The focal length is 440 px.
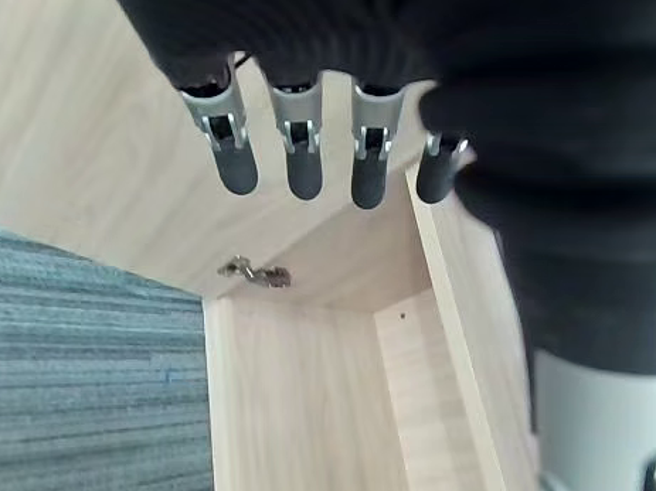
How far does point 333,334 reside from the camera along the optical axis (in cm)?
65.6

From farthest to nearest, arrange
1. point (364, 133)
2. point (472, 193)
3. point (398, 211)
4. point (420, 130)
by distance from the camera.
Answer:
point (398, 211)
point (420, 130)
point (364, 133)
point (472, 193)

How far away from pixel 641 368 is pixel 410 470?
65.9 centimetres

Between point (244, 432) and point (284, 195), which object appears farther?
point (244, 432)

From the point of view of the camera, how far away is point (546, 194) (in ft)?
0.190

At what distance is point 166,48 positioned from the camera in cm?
8.3

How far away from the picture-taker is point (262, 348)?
56.6cm

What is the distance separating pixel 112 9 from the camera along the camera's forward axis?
0.262 meters

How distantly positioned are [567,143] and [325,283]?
1.743 ft

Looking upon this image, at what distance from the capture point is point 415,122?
0.317 metres

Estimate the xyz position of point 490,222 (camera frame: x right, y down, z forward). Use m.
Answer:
(0.024, -0.003, 0.067)

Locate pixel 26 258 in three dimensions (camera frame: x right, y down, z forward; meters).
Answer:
(-0.335, 0.015, 0.486)

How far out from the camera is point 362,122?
0.500 feet

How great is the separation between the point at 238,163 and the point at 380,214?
0.947ft

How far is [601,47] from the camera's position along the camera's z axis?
0.047 metres

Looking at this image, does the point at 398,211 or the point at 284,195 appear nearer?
the point at 284,195

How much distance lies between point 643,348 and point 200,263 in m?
0.475

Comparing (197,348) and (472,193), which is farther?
(197,348)

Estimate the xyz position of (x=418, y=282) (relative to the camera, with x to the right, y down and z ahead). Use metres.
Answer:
(0.129, 0.054, 0.630)

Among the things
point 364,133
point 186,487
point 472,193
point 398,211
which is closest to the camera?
point 472,193

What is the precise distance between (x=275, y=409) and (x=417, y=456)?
0.240 meters

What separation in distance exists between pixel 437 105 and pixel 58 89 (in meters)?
0.319

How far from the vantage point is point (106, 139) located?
341 mm
